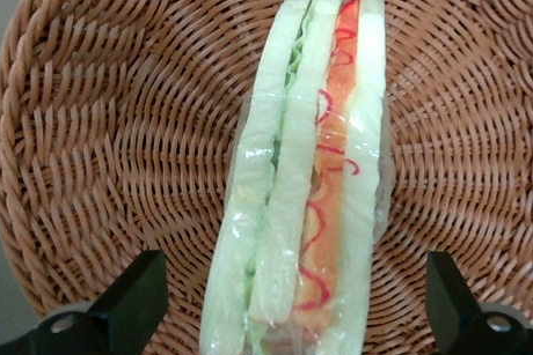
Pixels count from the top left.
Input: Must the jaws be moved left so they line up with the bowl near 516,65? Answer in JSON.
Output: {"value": false}
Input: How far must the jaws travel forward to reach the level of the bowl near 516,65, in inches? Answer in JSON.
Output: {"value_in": 2.8}
